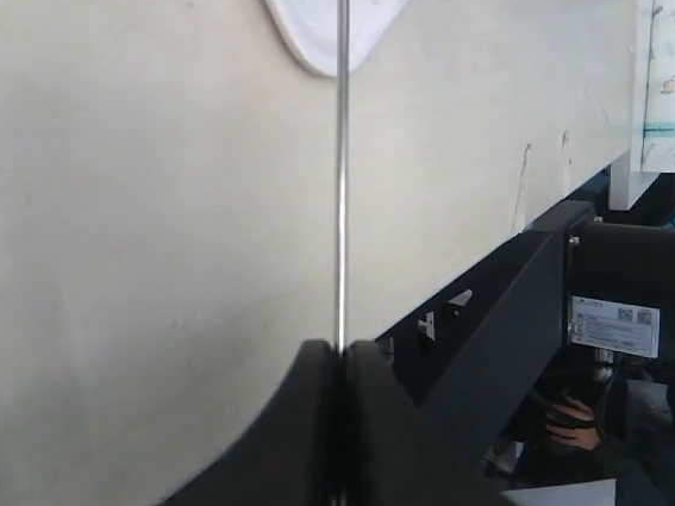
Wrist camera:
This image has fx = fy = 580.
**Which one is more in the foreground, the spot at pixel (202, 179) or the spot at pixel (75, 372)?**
It's the spot at pixel (75, 372).

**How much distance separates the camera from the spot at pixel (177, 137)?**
16.1 cm or so.

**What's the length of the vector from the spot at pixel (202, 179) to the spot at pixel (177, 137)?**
I'd say 1.4 cm.

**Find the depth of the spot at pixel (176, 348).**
It's roughly 16.7 cm from the lens.

